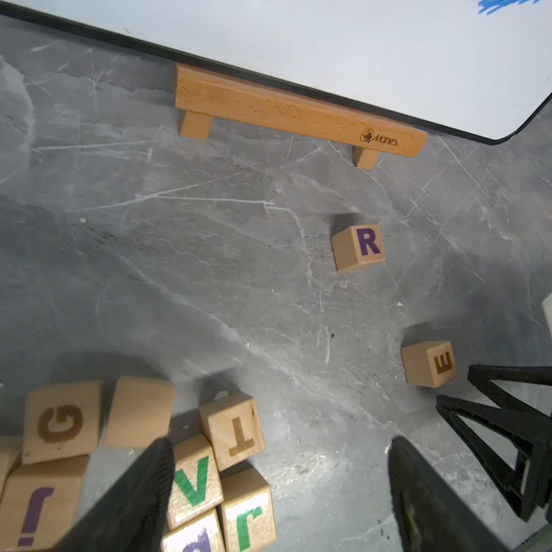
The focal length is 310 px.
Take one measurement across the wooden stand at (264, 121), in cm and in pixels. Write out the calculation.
Actual size ≈ 15.0 cm
Edges: (175, 98), (380, 152)
Size in pixels = √((380 − 175)² + (152 − 98)²) = 212 px
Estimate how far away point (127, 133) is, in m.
0.21
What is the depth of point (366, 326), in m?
0.27
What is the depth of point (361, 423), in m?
0.25
